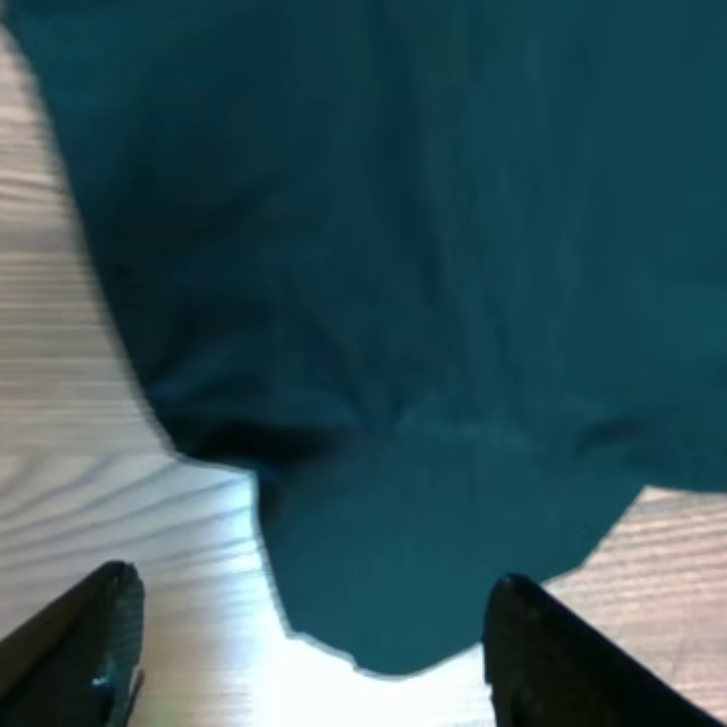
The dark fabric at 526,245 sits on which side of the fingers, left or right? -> right
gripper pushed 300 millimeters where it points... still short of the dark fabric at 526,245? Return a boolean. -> false
